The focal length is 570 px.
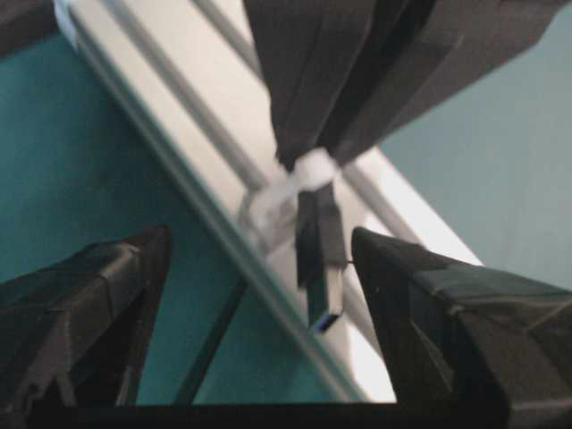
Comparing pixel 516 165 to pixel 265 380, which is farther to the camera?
pixel 516 165

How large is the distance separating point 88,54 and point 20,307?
0.16 meters

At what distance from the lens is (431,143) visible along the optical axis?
0.792 ft

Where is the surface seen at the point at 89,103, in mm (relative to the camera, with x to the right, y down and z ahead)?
(-76, -44, 234)

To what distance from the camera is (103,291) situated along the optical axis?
0.10 meters

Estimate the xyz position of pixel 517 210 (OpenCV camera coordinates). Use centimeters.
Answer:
(9.8, 0.0, 23.0)

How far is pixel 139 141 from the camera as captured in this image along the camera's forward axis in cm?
22.8

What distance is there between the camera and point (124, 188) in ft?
0.71

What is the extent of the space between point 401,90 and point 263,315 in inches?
3.92

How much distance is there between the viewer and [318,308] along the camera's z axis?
0.490 feet

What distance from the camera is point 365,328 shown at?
16.5 cm

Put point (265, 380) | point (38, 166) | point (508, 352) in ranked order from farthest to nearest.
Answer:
point (38, 166)
point (265, 380)
point (508, 352)

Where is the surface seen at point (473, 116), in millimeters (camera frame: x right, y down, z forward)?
(87, -41, 251)

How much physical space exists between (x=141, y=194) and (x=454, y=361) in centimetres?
14.4

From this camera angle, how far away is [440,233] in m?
0.18

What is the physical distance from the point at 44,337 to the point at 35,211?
134mm

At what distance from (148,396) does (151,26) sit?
13.5cm

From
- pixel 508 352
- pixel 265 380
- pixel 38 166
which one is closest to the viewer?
pixel 508 352

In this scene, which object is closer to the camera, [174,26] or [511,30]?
[511,30]

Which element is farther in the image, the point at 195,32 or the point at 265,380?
the point at 195,32

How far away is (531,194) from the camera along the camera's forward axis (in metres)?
0.23

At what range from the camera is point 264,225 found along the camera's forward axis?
17.1cm

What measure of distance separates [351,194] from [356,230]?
1.01 inches
